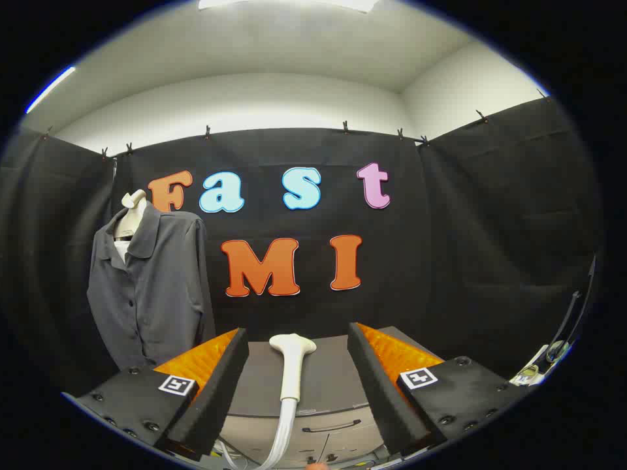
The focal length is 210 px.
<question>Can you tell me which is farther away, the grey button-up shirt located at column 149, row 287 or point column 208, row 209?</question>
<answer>Point column 208, row 209 is further away.</answer>
